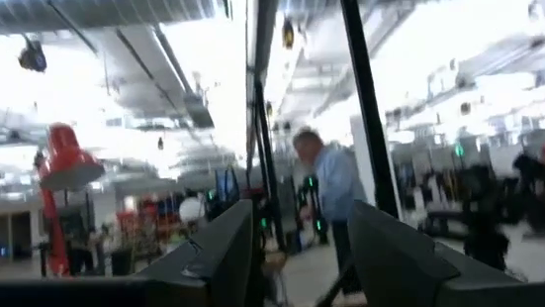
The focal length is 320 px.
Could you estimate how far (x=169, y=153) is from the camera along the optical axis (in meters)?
4.359

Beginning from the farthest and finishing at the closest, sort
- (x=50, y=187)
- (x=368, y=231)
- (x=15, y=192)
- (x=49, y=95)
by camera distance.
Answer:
1. (x=15, y=192)
2. (x=49, y=95)
3. (x=50, y=187)
4. (x=368, y=231)

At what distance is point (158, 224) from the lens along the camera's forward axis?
4198 millimetres

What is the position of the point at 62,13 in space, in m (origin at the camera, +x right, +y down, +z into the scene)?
(-1.148, -0.766, 1.771)

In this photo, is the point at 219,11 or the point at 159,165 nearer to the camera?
the point at 219,11

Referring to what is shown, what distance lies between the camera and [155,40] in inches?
117.10

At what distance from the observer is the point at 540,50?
113.32 inches

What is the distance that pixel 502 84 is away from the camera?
3384 millimetres

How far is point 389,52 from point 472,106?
1.539 metres

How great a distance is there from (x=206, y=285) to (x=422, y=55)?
321.6cm

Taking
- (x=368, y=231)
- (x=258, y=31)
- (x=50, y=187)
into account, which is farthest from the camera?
(x=258, y=31)

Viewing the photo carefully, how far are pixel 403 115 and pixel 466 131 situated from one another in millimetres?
718

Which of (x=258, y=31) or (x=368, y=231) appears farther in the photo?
(x=258, y=31)

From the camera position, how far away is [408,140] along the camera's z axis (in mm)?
3888

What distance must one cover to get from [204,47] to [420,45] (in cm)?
183.6

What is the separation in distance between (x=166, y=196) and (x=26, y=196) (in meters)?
1.623

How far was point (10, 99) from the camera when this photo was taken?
10.275ft

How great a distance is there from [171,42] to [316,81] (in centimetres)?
137.2

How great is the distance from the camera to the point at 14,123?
3.521 m

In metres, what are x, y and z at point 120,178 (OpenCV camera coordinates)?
(-1.959, 0.327, 4.129)

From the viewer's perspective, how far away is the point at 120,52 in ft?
10.193

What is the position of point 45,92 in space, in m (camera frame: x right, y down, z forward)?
(-2.280, -0.608, 3.228)

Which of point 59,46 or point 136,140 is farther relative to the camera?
point 136,140
